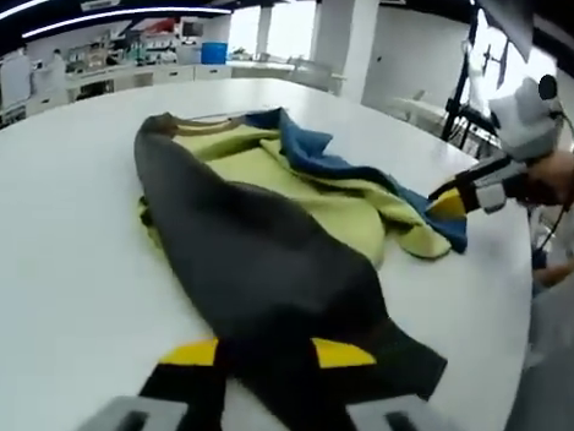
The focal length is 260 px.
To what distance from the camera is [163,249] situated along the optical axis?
15.9cm

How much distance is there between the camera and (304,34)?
4.638m

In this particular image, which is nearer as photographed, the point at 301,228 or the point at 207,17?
the point at 301,228

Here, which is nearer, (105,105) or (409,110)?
(105,105)

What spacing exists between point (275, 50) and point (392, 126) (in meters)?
5.848

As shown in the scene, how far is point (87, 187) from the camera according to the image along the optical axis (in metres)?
0.217

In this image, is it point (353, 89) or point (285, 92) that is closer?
point (285, 92)

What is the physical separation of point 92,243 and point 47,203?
0.363 ft

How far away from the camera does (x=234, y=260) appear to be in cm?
13.7

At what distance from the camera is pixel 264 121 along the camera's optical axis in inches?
16.08

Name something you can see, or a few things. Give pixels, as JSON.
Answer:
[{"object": "white table", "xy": [20, 251]}]

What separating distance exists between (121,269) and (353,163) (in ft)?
1.015

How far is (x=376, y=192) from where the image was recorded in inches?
8.88

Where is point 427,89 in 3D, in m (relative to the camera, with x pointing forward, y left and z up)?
(3.949, -2.700, 2.391)

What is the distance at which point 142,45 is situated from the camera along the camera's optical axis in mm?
4257

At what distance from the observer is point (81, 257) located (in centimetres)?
14.4

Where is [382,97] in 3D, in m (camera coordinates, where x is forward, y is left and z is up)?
(4.666, -1.991, 2.429)

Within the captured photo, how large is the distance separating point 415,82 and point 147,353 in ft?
17.771
